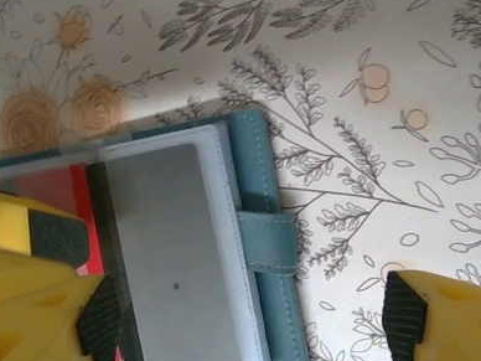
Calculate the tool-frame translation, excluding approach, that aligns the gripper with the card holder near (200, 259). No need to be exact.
left: 2 centimetres, down: 6 centimetres

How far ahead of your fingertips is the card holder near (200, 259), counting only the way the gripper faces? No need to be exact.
about 7 centimetres

